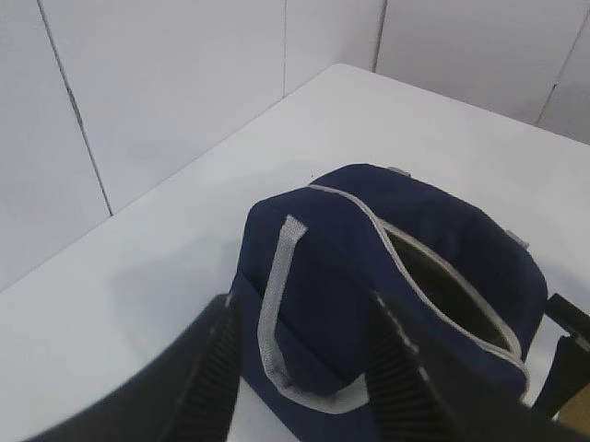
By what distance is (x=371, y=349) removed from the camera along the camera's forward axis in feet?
0.357

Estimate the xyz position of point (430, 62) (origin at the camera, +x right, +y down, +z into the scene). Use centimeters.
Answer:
(30.5, -32.7, 103.5)

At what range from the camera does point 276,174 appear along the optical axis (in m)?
0.704

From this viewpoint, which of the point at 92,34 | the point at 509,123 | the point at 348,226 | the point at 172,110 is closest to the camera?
the point at 348,226

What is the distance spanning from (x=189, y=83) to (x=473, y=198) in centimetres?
44.7

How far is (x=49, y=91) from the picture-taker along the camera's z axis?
0.468m

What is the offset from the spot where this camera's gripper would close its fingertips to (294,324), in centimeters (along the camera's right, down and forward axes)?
(-0.3, 6.0, 23.3)

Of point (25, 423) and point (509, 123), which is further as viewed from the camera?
point (509, 123)

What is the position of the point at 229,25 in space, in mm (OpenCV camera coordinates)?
(-94, -256, 645)

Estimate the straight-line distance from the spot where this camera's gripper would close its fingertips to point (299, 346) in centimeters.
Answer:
24.5

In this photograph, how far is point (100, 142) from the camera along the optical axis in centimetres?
55.0

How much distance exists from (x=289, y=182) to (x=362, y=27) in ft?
1.639

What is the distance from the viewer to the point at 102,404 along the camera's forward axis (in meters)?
0.071

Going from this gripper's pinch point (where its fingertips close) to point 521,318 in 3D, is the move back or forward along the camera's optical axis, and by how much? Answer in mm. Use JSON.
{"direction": "forward", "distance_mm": 218}

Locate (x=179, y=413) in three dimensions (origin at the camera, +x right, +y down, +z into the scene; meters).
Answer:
(-0.017, 0.031, 0.067)

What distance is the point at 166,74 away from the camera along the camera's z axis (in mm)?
588

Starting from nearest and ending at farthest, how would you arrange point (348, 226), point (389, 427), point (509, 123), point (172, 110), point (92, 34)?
point (389, 427) → point (348, 226) → point (92, 34) → point (172, 110) → point (509, 123)

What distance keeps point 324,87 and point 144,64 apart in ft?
1.423

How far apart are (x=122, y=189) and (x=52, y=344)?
0.216m

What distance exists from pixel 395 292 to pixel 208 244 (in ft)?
1.134

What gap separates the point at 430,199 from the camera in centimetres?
39.6

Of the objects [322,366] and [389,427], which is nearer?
[389,427]

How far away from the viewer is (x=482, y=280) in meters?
0.370

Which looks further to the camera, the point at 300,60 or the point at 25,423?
the point at 300,60

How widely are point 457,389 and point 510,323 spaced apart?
0.305 metres

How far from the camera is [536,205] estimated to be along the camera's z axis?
68.1 cm

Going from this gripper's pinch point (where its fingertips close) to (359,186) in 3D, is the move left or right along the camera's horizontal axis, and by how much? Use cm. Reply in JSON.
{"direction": "right", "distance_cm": 5.4}
